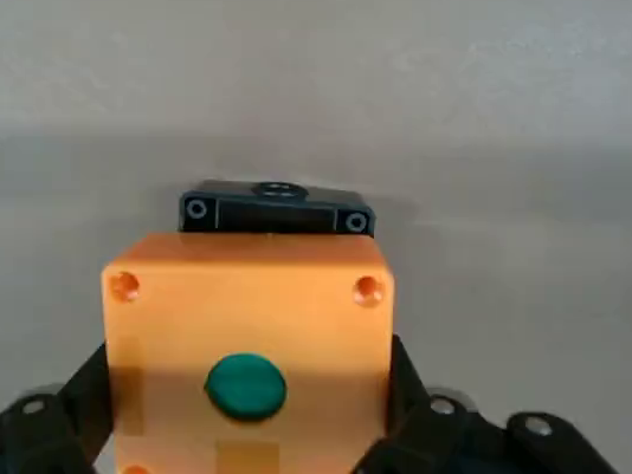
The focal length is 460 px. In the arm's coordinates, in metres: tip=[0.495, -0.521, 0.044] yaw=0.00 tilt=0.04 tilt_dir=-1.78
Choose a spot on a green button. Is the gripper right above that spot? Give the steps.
Green button: at (246, 384)
Going straight down, the gripper lands at: (257, 345)
Offset right in the image ≈ 0.000 m
Offset up in the image ≈ 0.005 m (measured parallel to the ground, though from here the point appears below the landing spot)
Image right, in the arm's axes = (cos(yaw), sin(yaw)) = (cos(0.00), sin(0.00)) = (1.000, 0.000)
Image up, in the arm's axes = (-sin(yaw), cos(yaw)) = (0.000, 1.000)
Move = offset right * image right + offset up * image up = 0.000 * (1.000, 0.000) + 0.005 * (0.000, 1.000) = (0.000, 0.005) m
New position = tip + move = (0.495, -0.521) + (0.000, 0.005) = (0.495, -0.516) m
Length of the move = sqrt(0.000^2 + 0.005^2) = 0.005 m
Lined up (within 0.02 m)? 0.005 < 0.02, so yes
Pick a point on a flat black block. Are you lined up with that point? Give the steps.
Flat black block: at (276, 209)
Going straight down, the gripper lands at: (257, 345)
Offset right in the image ≈ 0.007 m
Offset up in the image ≈ 0.045 m
Image right, in the arm's axes = (cos(yaw), sin(yaw)) = (cos(0.00), sin(0.00)) = (1.000, 0.000)
Image up, in the arm's axes = (-sin(yaw), cos(yaw)) = (0.000, 1.000)
Move = offset right * image right + offset up * image up = 0.007 * (1.000, 0.000) + 0.045 * (0.000, 1.000) = (0.007, 0.045) m
New position = tip + move = (0.495, -0.521) + (0.007, 0.045) = (0.502, -0.476) m
Length of the move = sqrt(0.007^2 + 0.045^2) = 0.046 m
Lined up (within 0.02 m)? 0.046 >= 0.02, so no
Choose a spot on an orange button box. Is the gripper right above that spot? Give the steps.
Orange button box: at (246, 355)
Going straight down, the gripper lands at: (257, 345)
Offset right in the image ≈ 0.000 m
Offset up in the image ≈ 0.014 m (measured parallel to the ground, though from here the point appears below the landing spot)
Image right, in the arm's axes = (cos(yaw), sin(yaw)) = (cos(0.00), sin(0.00)) = (1.000, 0.000)
Image up, in the arm's axes = (-sin(yaw), cos(yaw)) = (0.000, 1.000)
Move = offset right * image right + offset up * image up = 0.000 * (1.000, 0.000) + 0.014 * (0.000, 1.000) = (0.000, 0.014) m
New position = tip + move = (0.495, -0.521) + (0.000, 0.014) = (0.495, -0.507) m
Length of the move = sqrt(0.000^2 + 0.014^2) = 0.014 m
Lined up (within 0.02 m)? 0.014 < 0.02, so yes
